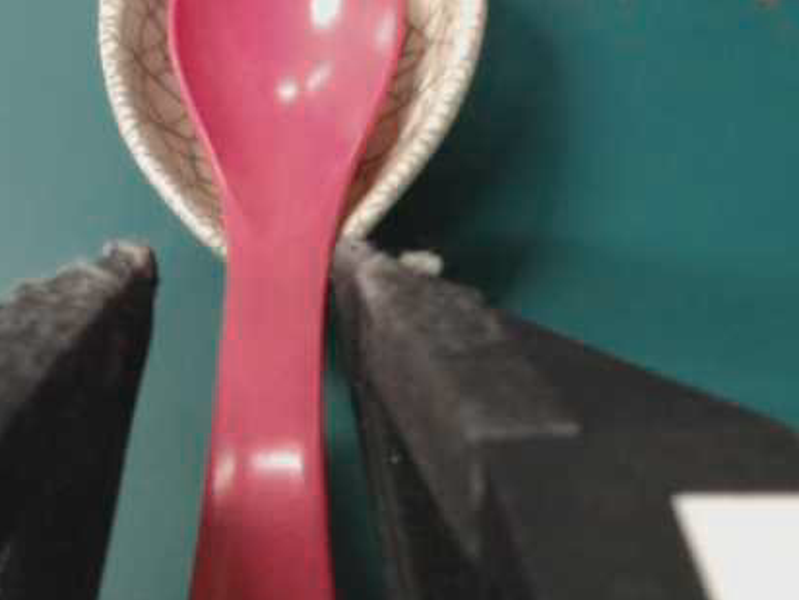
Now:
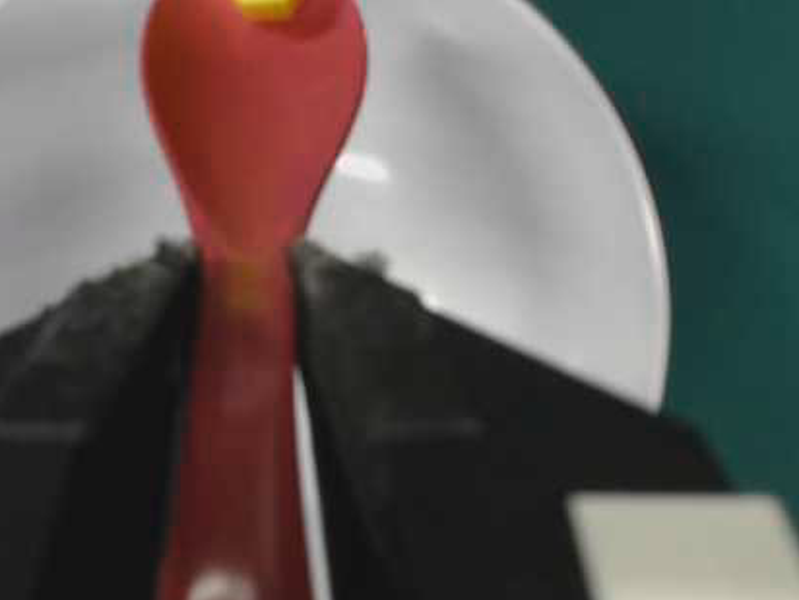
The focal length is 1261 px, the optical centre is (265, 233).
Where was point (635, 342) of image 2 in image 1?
out of view
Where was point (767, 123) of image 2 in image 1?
out of view
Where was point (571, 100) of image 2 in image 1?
out of view
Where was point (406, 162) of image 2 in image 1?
out of view
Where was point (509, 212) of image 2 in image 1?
out of view
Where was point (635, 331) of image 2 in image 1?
out of view
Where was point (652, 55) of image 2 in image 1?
out of view
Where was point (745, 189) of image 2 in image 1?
out of view
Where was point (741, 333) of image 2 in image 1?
out of view
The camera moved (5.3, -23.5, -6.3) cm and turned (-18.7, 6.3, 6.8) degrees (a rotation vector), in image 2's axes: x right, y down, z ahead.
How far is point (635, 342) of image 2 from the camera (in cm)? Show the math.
In image 1: out of view, so can't triangulate
Depth ≈ 23.4 cm
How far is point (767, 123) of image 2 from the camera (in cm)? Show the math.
In image 1: out of view, so can't triangulate
Depth ≈ 30.0 cm
